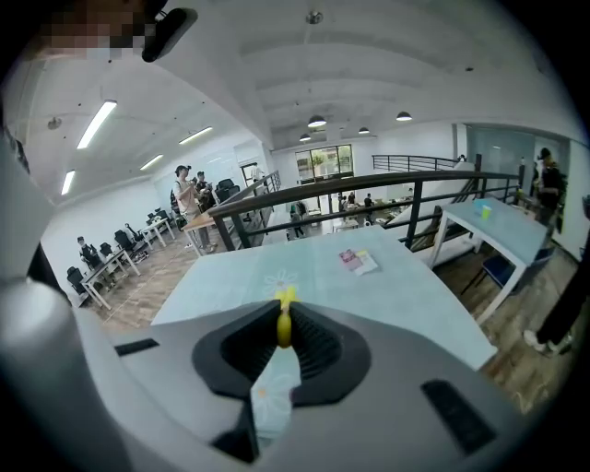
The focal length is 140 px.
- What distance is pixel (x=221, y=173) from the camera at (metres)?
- 4.57 metres.
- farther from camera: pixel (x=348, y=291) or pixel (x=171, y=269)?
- Pixel (x=171, y=269).
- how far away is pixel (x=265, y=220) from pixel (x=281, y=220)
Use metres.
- 0.51 metres.
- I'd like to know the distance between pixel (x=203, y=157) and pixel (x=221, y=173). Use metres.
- 0.92 metres.
